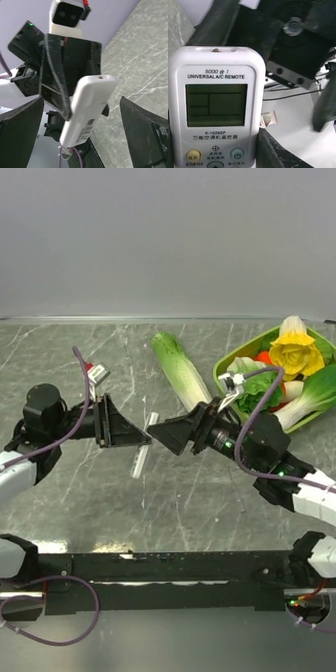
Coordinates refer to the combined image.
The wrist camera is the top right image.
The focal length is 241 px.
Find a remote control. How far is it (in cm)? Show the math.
Pixel: (216, 139)
Edges: (173, 140), (256, 140)
Span in the image = 256 - 173 = 83 px
True span ≈ 4.2 cm
Distance = focal length · true span / span in the image = 241 · 4.2 / 83 = 12.2 cm
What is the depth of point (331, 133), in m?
1.112
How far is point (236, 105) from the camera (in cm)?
12.3
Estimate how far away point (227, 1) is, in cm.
16.8
